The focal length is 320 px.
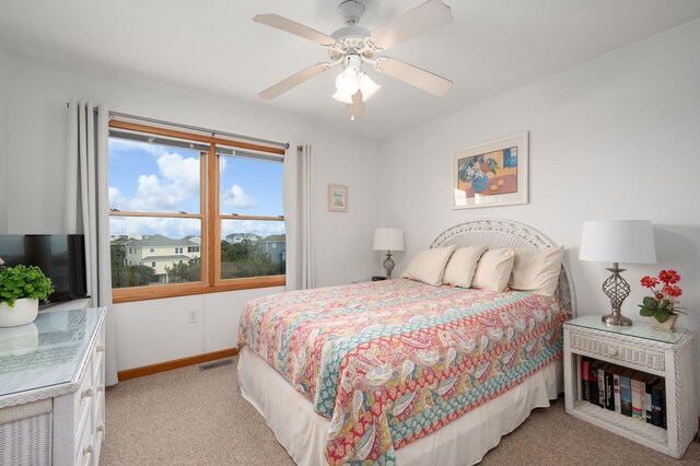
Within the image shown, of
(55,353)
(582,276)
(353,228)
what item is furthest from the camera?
(353,228)

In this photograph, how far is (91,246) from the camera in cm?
260

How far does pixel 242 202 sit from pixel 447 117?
2.55 meters

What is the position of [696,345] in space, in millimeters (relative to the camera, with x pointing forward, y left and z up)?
(2104, -2247, -728)

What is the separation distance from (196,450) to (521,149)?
11.3ft

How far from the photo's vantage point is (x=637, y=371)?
2.24m

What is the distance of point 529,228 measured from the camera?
9.78 ft

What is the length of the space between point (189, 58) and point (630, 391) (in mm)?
3941

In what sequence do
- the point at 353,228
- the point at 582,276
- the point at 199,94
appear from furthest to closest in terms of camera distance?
1. the point at 353,228
2. the point at 199,94
3. the point at 582,276

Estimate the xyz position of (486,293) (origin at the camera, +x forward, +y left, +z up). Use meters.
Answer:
(2.58, -1.08, -0.48)

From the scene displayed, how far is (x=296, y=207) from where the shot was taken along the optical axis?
151 inches

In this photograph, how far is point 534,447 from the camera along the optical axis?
1905 mm

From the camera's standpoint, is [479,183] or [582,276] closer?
[582,276]

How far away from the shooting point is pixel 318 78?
9.36 feet

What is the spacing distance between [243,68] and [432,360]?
261cm

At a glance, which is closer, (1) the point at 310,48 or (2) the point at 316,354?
(2) the point at 316,354

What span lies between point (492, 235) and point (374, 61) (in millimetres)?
2096

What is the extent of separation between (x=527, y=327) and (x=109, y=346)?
129 inches

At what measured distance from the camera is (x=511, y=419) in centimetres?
201

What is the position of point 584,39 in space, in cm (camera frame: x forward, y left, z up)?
(232, -168, 138)

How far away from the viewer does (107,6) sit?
1.95m

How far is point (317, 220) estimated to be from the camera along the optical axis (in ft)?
13.3

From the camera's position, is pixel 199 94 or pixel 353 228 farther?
pixel 353 228
